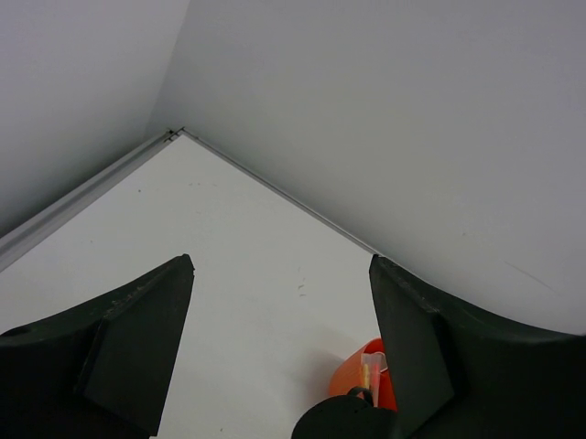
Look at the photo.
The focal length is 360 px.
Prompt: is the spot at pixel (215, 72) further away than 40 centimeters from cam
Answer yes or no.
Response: yes

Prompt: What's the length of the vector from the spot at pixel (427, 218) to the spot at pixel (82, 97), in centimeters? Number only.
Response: 71.6

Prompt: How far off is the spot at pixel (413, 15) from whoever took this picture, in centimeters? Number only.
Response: 62.3

